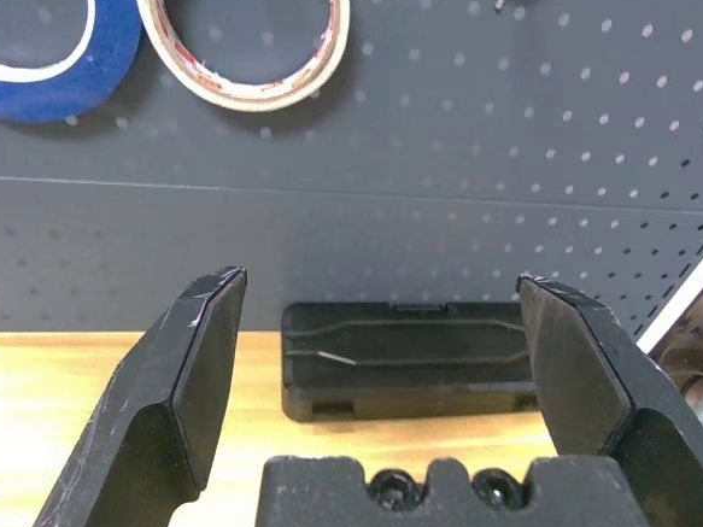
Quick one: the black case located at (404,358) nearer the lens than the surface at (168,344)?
No.
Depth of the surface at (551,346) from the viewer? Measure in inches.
~4.2 in.
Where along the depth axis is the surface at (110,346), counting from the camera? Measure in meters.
~0.344 m.
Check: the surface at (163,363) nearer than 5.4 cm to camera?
No.
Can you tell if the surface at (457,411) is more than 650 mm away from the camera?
No.
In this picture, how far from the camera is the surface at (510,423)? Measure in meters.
~0.351 m.
